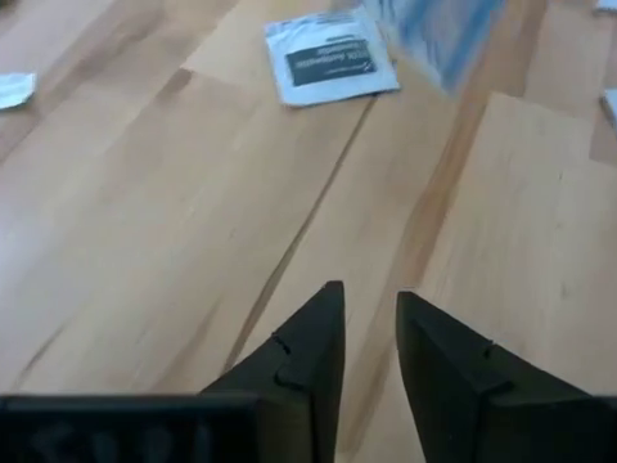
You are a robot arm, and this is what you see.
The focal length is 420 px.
my fingertips and the white packet near x=332, y=66, less than 30 cm apart? Yes or no?
Yes.

